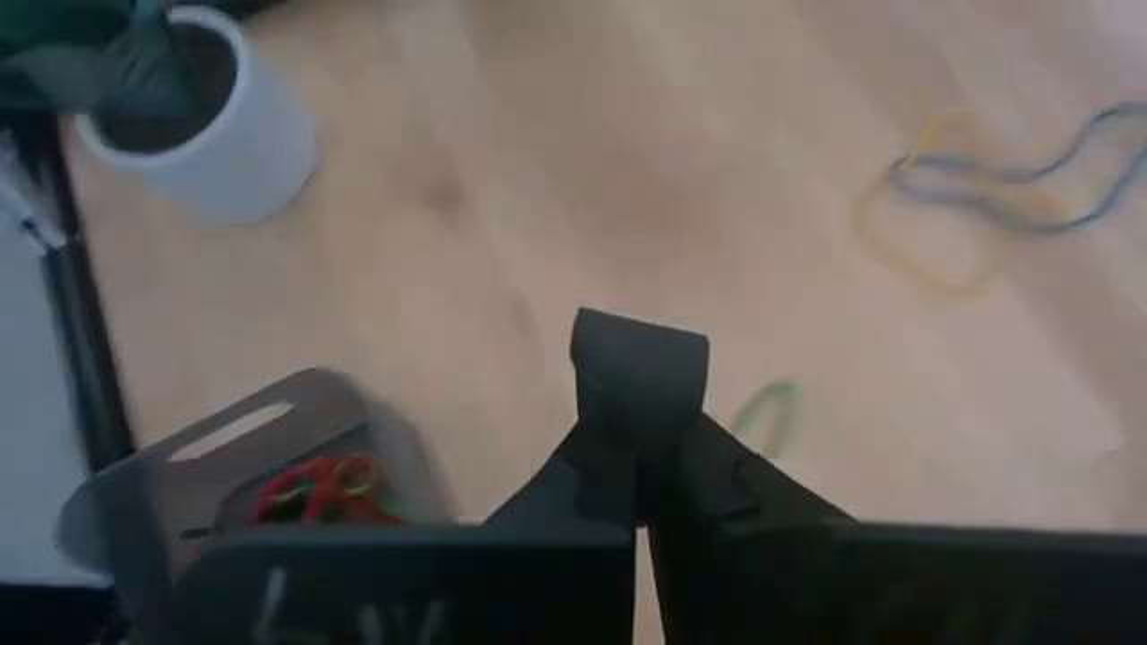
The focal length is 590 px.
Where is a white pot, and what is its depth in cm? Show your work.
Position in the image: (233, 172)
Edges: (157, 191), (266, 64)
Span in the image = √((266 - 157)² + (191 - 64)²) = 167 px
Real span ≈ 9.0 cm
Depth = focal length × real span / span in the image = 590 × 9.0 / 167 = 31.8 cm
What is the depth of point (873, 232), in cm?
31.8
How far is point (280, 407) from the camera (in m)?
0.31
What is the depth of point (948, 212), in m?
0.32
